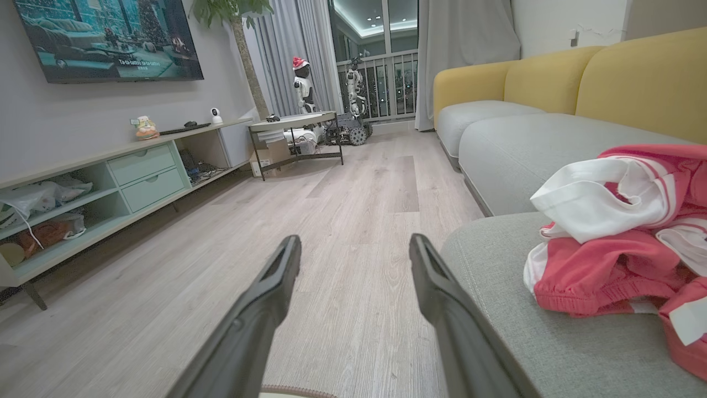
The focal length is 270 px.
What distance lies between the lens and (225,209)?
1885 millimetres

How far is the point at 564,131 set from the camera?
3.406ft

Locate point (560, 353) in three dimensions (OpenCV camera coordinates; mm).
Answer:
(199, 147, 260)

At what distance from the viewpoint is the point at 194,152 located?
2.31 m

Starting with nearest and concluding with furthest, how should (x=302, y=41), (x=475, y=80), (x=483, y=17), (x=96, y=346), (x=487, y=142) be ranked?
(x=96, y=346)
(x=487, y=142)
(x=475, y=80)
(x=483, y=17)
(x=302, y=41)

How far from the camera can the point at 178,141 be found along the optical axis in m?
2.21

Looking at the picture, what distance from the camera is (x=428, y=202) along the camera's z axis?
4.936 ft

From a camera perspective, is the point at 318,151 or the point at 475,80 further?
the point at 318,151

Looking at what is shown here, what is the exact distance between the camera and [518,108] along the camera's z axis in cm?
182.6

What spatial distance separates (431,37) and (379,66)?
804mm

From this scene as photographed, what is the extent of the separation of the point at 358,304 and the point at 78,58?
6.602 ft

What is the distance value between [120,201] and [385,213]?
1431 mm

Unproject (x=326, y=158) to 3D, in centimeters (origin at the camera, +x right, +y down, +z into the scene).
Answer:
(-26.4, -42.0, 285.6)

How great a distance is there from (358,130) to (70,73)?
2486 mm

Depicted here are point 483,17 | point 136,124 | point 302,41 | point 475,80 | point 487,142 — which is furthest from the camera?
point 302,41

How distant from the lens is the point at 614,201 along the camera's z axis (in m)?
0.26

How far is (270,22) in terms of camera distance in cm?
335.9

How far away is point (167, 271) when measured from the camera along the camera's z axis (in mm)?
1243

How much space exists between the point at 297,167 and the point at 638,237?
260.7 cm

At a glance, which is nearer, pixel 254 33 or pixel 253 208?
pixel 253 208

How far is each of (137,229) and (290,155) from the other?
1363 millimetres

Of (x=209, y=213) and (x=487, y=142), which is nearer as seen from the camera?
(x=487, y=142)

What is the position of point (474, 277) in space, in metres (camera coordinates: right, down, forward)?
(0.174, 0.111, 0.395)
